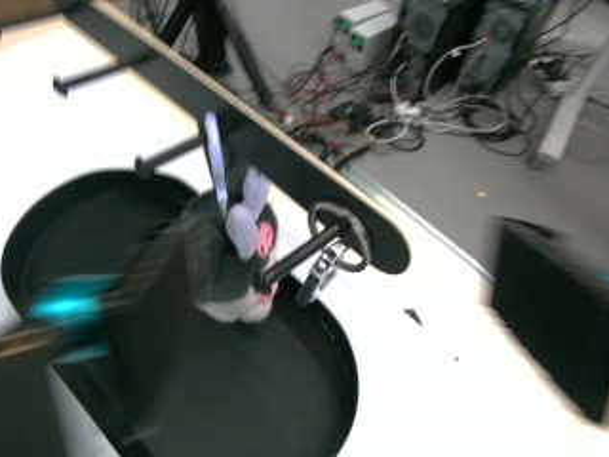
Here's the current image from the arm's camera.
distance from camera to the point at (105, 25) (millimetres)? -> 197 mm
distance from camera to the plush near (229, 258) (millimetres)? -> 201 mm
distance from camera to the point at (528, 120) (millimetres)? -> 1559 mm
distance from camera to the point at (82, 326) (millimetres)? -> 64 mm
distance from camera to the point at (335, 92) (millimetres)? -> 1572 mm
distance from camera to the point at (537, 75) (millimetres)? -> 1713 mm
